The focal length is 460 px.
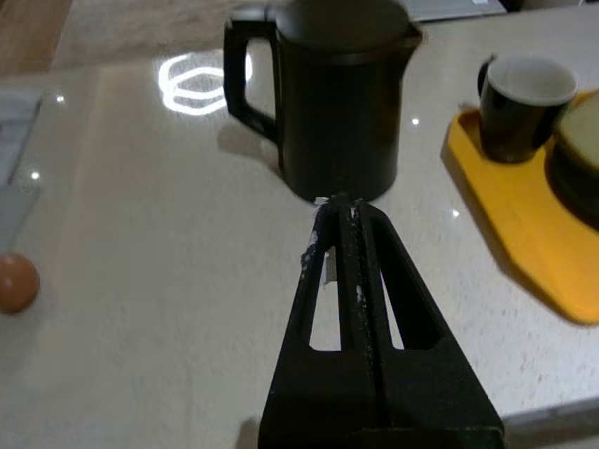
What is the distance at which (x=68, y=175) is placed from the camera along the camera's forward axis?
555mm

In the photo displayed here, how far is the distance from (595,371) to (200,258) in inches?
14.59

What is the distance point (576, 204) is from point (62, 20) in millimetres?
2719

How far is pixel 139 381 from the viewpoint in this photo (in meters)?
0.39

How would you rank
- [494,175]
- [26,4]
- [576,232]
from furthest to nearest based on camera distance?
[26,4], [494,175], [576,232]

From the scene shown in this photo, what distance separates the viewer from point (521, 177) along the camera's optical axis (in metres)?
0.51

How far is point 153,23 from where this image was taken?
2359 millimetres

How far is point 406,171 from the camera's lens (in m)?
0.53

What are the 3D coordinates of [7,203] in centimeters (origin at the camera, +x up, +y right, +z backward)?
(2.4, -33.8, -53.2)

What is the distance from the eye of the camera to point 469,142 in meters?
0.51

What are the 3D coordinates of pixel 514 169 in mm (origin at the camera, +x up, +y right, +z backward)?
(62, 245, -513)

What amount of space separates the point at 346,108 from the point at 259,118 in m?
0.13

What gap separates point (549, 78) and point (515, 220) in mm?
173

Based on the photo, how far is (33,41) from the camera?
2322 millimetres

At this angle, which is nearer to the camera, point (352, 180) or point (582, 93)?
point (352, 180)

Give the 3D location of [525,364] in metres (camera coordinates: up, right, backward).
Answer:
(-0.118, 0.190, -0.375)

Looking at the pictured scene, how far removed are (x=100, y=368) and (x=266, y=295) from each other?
0.16 meters

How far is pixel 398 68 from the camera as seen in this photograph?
392 millimetres

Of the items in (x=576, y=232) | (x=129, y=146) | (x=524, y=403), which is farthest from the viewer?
(x=129, y=146)

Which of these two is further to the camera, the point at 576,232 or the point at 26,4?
the point at 26,4

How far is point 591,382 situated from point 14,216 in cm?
60.1

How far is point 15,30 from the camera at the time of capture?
7.888 feet
